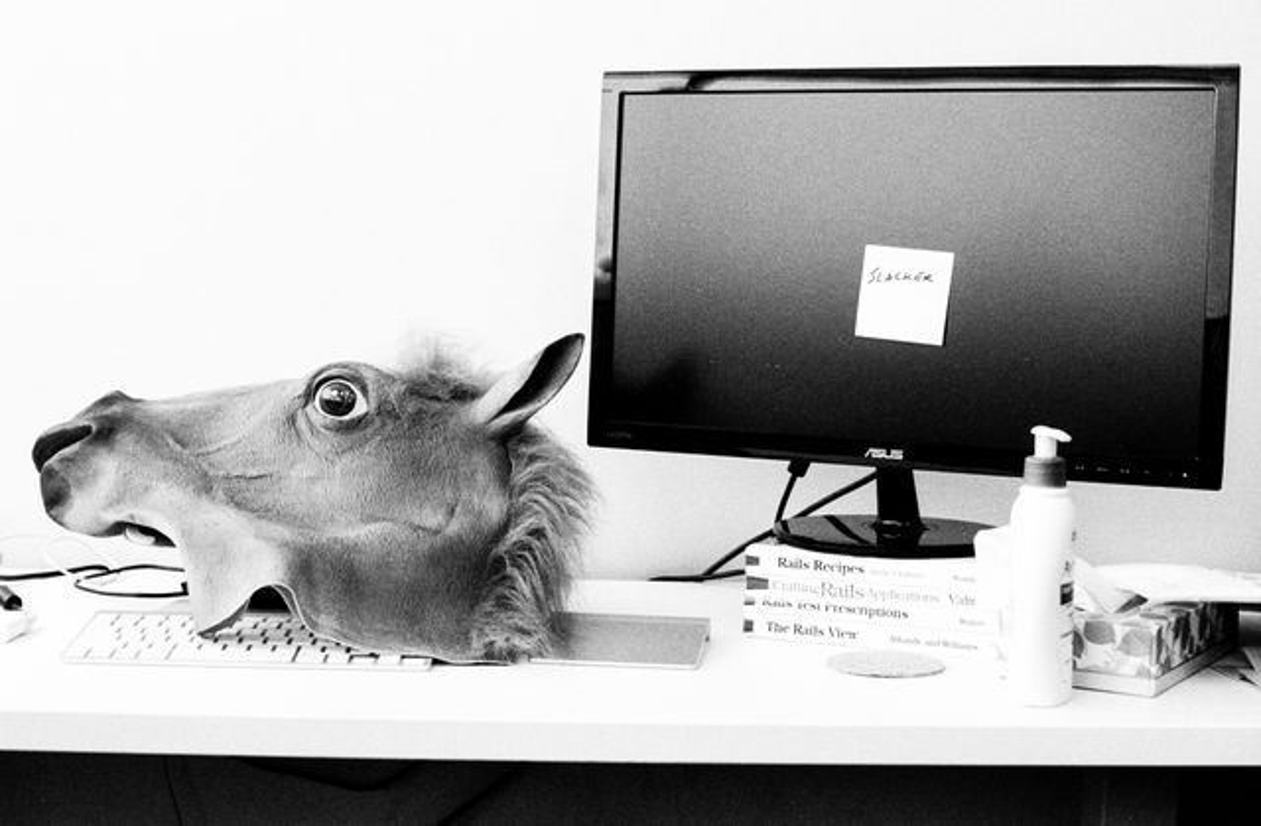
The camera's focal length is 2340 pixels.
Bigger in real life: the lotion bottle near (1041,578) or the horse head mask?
horse head mask

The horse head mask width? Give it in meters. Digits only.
0.22

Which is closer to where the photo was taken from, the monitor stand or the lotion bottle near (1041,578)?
lotion bottle

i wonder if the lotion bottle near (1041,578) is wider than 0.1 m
Nope

